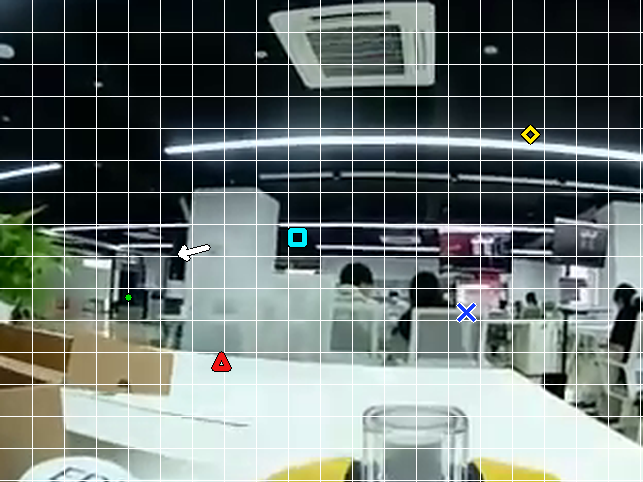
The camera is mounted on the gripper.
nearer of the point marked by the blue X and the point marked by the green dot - the point marked by the blue X
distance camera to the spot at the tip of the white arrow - 17.3 ft
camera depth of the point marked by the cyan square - 16.4 ft
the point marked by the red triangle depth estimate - 3.4 ft
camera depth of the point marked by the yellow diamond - 12.1 ft
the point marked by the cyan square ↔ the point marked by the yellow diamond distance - 9.1 ft
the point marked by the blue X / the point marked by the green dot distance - 14.2 ft
